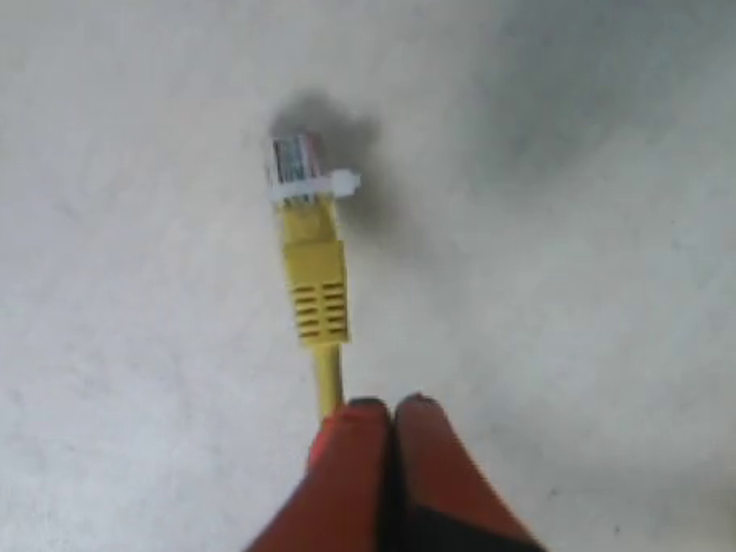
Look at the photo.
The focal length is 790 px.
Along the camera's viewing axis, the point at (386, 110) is 15.1 cm out.
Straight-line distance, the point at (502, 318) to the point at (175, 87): 8.0 cm.
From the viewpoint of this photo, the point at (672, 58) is 15.0 cm away.
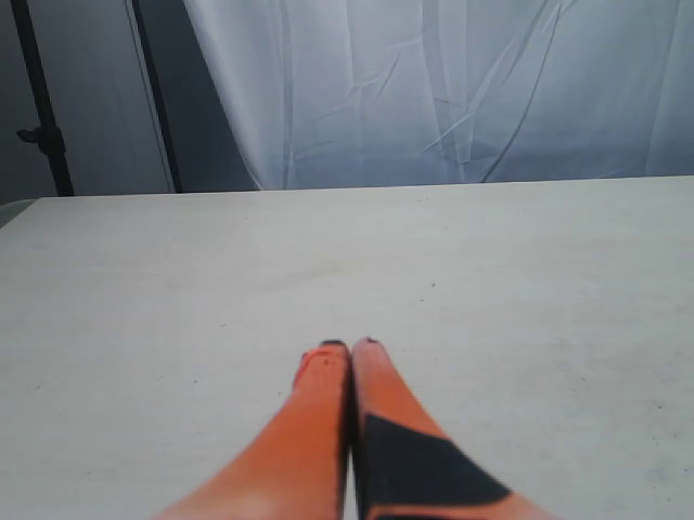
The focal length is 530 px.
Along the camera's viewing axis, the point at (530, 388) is 37.1 cm out.
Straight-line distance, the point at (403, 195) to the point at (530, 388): 33.5 cm.
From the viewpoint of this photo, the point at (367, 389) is 9.3 cm away.
